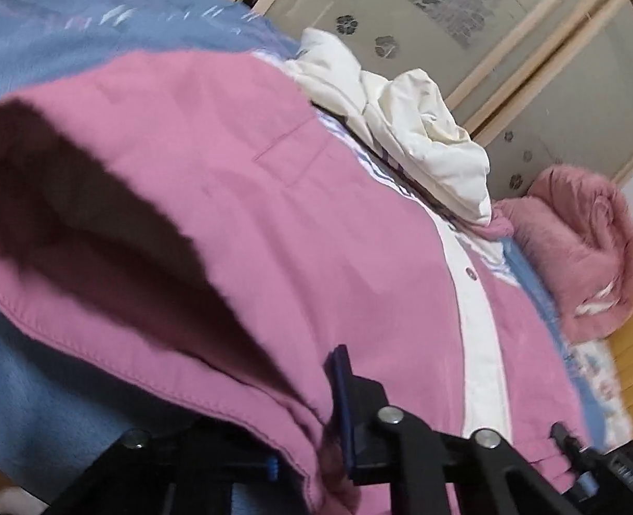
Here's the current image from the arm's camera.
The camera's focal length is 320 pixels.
Is the crumpled white jacket at column 413, row 119 more remote from the camera than point column 510, row 106? no
How far back from the lens is point column 157, row 231 in metres? around 0.072 metres
Can you see whether point column 302, row 296 or point column 457, row 290 is farther from the camera? point column 457, row 290
i need the depth for point column 512, row 132
Give it in metres. around 1.105 metres
